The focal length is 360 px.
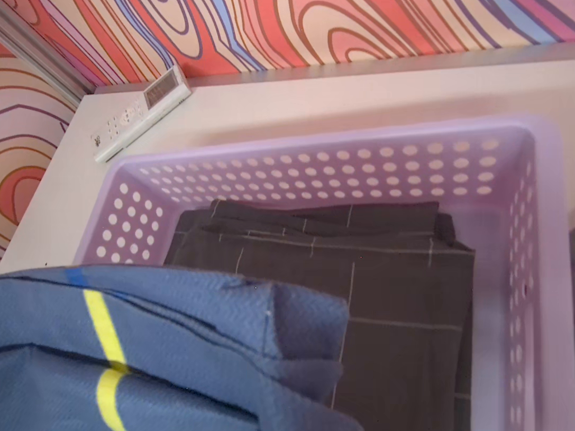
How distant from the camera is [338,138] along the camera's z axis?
0.806ft

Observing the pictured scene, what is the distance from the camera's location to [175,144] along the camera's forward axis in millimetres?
453

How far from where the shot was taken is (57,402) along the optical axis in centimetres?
12.7

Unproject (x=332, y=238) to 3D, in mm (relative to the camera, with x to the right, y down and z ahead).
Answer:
(35, 18, 277)

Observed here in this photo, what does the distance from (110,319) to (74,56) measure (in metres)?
0.596

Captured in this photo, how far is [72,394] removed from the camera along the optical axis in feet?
0.399

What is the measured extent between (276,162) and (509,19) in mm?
234

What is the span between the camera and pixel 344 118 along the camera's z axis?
36.5 centimetres

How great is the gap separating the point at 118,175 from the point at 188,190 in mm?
67

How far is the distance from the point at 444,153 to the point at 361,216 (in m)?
0.085

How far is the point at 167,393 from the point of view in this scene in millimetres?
108

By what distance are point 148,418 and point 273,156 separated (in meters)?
0.196

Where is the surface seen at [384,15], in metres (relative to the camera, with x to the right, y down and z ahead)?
(0.091, -0.173, 0.355)

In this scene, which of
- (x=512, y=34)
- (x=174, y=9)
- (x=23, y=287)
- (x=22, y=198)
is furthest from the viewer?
(x=22, y=198)

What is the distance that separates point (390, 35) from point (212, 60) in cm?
22.6

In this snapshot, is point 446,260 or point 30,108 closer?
point 446,260

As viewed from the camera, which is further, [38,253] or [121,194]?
[38,253]

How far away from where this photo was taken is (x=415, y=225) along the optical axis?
0.268 metres

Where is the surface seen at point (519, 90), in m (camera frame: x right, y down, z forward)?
(0.194, -0.096, 0.307)

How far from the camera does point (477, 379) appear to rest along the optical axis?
8.52 inches

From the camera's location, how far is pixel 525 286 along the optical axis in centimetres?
18.9

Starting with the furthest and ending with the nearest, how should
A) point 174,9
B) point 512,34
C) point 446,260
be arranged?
point 174,9 → point 512,34 → point 446,260

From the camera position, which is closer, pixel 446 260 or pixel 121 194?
pixel 446 260
